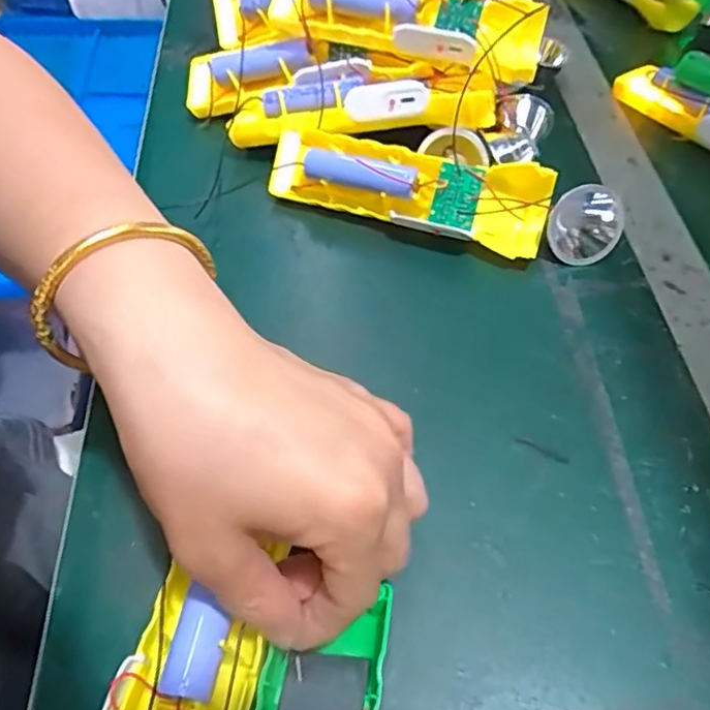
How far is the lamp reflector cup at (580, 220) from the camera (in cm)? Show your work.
Opposite edges: (585, 184), (585, 267)
Real size ≈ 4.8 cm
Size in pixels = 267 − 184 = 83 px
Focal length ≈ 600 px
Distance from the camera = focal length × real size / size in pixels = 600 × 4.8 / 83 = 34.7 cm
